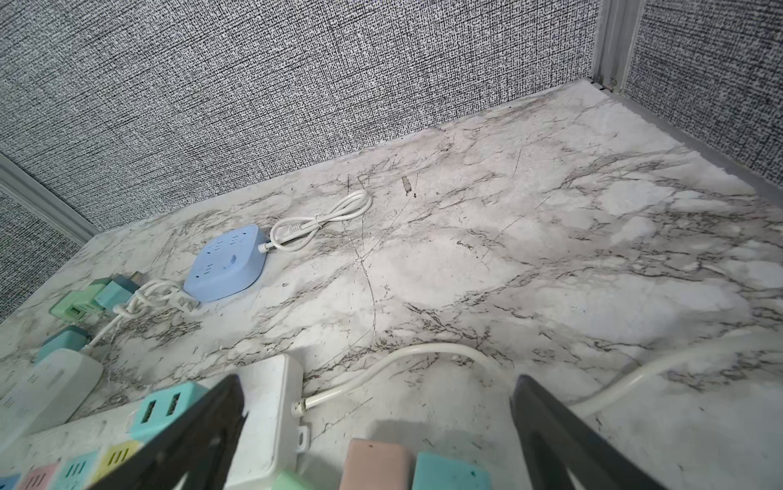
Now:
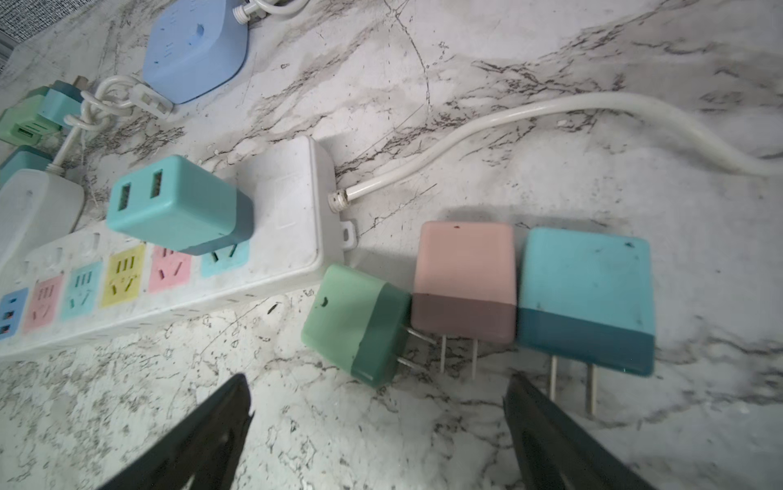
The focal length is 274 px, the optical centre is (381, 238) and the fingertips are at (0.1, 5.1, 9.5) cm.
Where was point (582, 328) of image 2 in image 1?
out of view
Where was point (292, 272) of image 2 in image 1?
[250, 478]
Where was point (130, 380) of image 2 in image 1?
out of view
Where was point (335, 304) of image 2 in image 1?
out of view
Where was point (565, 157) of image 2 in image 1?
[456, 385]
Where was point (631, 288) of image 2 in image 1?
out of view
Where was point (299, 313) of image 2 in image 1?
out of view
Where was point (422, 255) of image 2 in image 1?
[346, 471]
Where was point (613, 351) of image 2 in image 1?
out of view
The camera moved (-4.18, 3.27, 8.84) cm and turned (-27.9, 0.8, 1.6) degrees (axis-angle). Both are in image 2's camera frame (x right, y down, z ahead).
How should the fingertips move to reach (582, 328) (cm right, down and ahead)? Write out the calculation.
Match in image 1: out of view, so can't triangulate
Estimated depth ≈ 10.0 cm
Right of the camera ≈ 7.3 cm
Down from the camera ≈ 3.1 cm
From the fingertips = (right, down, depth) − fingertips = (7.3, 3.1, 10.0) − (0.1, 5.1, 9.5) = (7.2, -2.0, 0.5) cm
Between the fingers? no
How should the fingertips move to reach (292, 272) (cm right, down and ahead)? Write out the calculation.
Match in image 1: (250, 478)
Lens distortion: small, but non-square pixels can throw off triangulation
Estimated depth ≈ 14.0 cm
Right of the camera = (x − centre x) × depth ÷ focal length = (292 − 381) × 14.0 ÷ 274 = -4.5 cm
Down from the camera = (y − centre y) × depth ÷ focal length = (272 − 238) × 14.0 ÷ 274 = 1.7 cm
From the fingertips = (right, down, depth) − fingertips = (-4.5, 1.7, 14.0) − (0.1, 5.1, 9.5) = (-4.6, -3.4, 4.5) cm
Between the fingers? no
